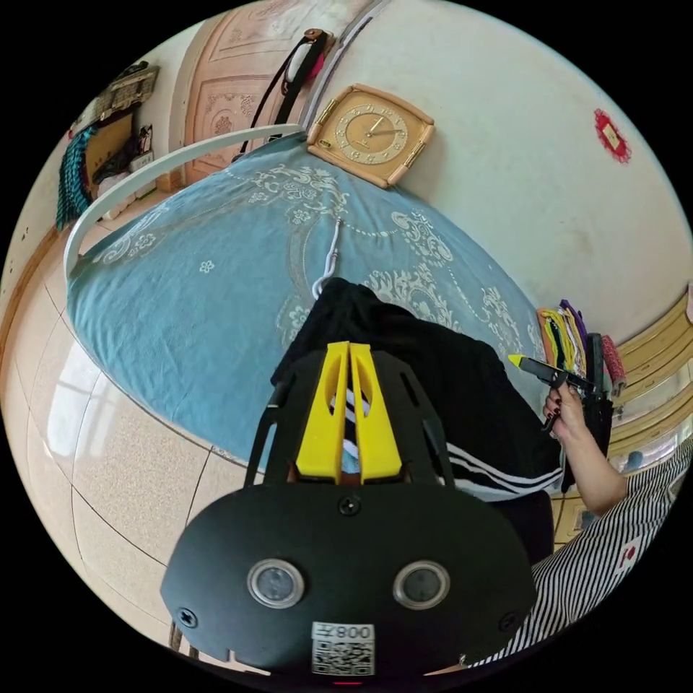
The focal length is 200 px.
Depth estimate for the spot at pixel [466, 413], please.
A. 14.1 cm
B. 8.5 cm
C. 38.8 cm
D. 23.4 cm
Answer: C. 38.8 cm
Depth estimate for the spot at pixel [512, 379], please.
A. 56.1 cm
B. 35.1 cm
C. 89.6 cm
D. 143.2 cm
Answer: A. 56.1 cm
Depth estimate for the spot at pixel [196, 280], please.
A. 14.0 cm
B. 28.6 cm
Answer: B. 28.6 cm
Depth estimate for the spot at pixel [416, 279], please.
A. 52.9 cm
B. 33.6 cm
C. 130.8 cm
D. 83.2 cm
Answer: A. 52.9 cm
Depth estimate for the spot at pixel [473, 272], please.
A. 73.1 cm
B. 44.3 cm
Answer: A. 73.1 cm
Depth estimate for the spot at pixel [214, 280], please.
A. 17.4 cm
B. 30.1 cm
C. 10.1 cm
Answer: B. 30.1 cm
